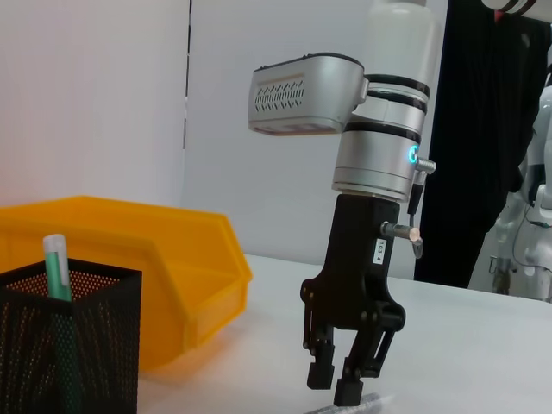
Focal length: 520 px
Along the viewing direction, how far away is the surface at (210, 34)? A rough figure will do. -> 85 centimeters.
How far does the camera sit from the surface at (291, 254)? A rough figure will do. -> 86 centimeters.
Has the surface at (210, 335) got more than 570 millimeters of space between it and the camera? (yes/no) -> No.
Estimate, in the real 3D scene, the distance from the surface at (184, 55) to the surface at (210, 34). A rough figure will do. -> 5 centimeters.
